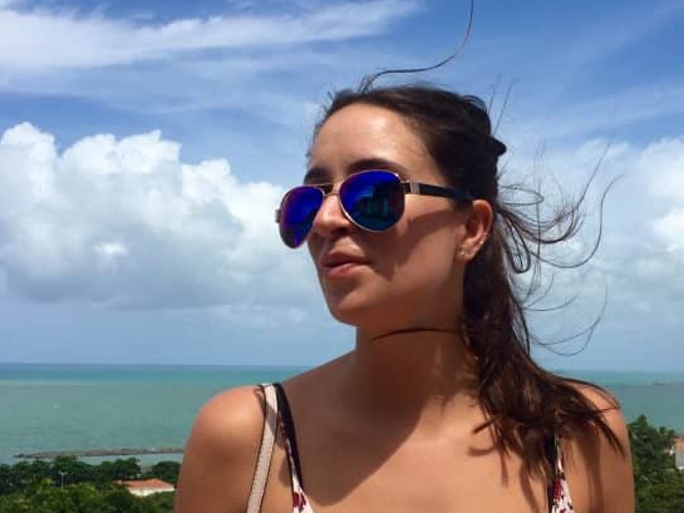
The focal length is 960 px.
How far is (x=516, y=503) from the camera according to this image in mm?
1610

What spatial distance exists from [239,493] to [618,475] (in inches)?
27.0

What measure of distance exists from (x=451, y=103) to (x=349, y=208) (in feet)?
1.05

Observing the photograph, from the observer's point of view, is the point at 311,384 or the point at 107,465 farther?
the point at 107,465

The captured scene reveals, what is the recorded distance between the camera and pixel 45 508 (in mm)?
25768

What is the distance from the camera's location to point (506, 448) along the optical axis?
5.47 feet

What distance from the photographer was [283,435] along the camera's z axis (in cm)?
159

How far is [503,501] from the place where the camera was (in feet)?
5.27

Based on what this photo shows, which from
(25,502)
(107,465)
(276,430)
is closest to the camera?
(276,430)

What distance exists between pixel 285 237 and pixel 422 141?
296 mm

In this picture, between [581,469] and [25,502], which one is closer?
[581,469]

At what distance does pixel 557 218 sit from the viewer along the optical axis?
2038mm

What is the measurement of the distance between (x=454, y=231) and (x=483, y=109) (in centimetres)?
30

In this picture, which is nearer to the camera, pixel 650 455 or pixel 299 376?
pixel 299 376

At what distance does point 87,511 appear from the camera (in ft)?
86.2

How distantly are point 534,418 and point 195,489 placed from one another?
1.97 ft

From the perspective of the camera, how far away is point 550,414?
169 cm

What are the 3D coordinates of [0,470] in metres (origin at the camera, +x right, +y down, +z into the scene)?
(-14.85, 9.39, 42.60)

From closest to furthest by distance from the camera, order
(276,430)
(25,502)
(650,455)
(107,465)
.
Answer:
(276,430) → (25,502) → (650,455) → (107,465)

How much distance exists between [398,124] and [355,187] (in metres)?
0.16

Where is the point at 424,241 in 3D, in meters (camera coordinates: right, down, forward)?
(0.14, -0.03, 1.64)

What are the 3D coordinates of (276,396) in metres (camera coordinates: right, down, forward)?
(-0.11, 0.24, 1.65)

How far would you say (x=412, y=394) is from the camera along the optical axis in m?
1.72
